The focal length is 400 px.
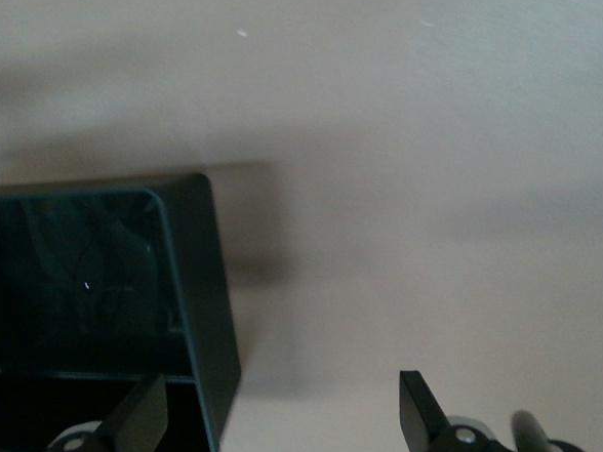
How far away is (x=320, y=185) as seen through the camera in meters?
0.34

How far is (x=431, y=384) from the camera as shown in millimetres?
375

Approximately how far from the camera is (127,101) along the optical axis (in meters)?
0.34

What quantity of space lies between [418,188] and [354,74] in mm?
103

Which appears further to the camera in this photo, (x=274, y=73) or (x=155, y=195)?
(x=274, y=73)

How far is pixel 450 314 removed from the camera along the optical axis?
0.35m

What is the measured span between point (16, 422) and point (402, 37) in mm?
457

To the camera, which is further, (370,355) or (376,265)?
(370,355)

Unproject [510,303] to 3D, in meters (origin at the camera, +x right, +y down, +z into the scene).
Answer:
(0.181, 0.067, 0.337)

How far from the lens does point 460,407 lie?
1.235ft

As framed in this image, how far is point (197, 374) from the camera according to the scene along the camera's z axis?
27.3 centimetres

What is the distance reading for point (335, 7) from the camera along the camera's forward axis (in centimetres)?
29.2

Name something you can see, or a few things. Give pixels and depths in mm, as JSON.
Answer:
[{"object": "box wall", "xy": [199, 284], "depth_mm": 293}]

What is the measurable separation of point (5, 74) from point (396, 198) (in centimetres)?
35.5

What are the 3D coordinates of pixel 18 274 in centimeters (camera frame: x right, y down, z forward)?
(-27.5, 4.7, 38.7)

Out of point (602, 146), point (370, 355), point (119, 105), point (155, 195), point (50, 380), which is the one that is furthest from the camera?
point (50, 380)

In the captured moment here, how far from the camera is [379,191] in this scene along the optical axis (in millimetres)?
328

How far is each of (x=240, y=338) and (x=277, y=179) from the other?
16.6 cm
